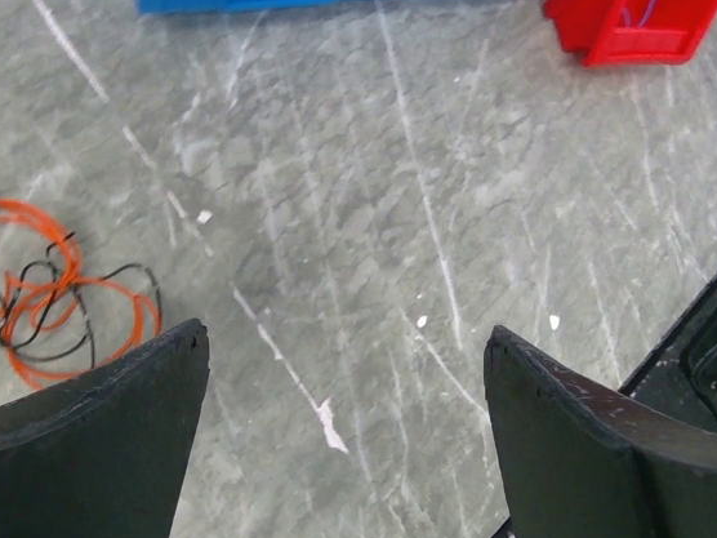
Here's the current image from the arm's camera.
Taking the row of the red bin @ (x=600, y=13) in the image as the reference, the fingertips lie below it.
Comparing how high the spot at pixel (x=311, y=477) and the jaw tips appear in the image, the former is lower.
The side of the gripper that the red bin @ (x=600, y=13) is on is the right.
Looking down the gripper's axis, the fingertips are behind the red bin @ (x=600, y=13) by 31.1 cm.
